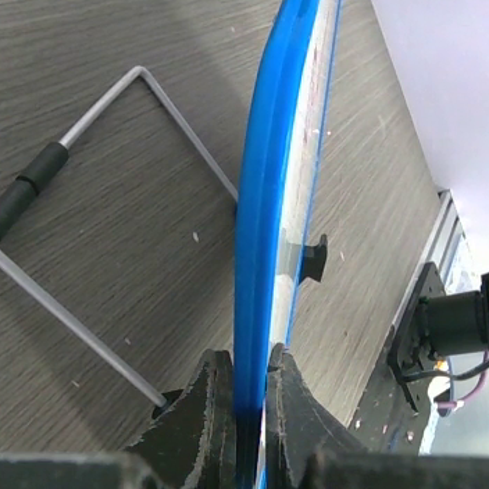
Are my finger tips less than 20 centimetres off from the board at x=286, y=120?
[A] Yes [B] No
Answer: [A]
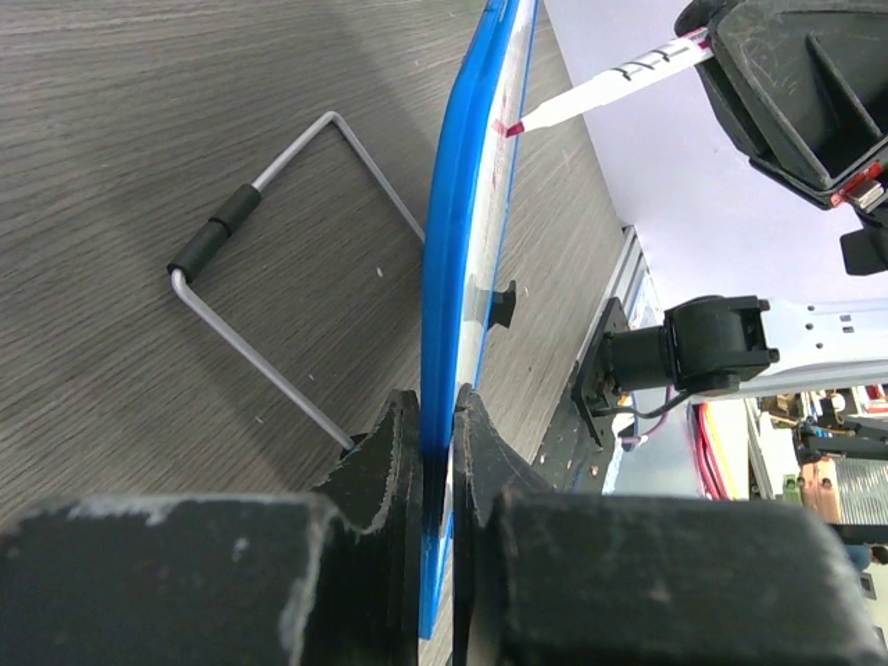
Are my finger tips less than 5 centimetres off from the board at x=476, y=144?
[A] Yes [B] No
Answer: [B]
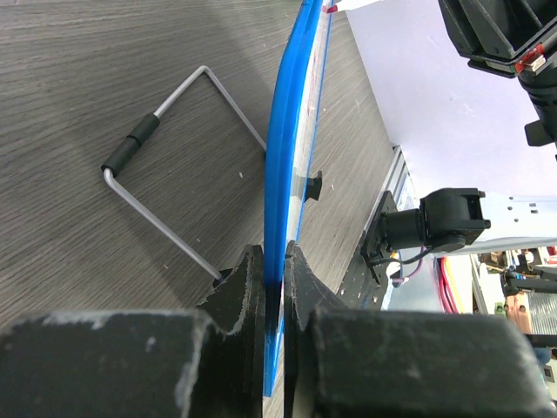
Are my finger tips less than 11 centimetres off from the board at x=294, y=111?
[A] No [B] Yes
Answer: [B]
